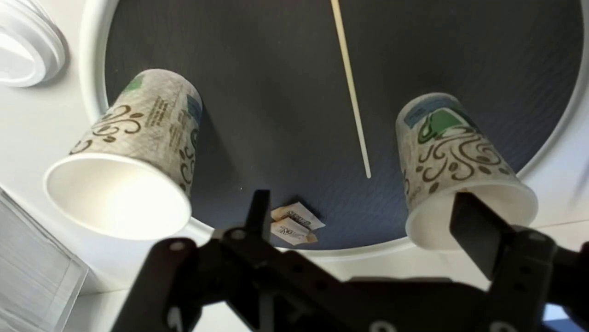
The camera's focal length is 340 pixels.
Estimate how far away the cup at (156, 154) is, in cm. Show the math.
Physical span ≈ 12.5 cm
Edges: (88, 228), (201, 106)
Span in the image = √((201 − 88)² + (228 − 106)²) = 166 px
Distance from the camera = focal length × physical span / span in the image = 340 × 12.5 / 166 = 25.6 cm
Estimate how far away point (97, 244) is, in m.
0.515
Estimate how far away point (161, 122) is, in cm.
23.0
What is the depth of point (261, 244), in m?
0.110
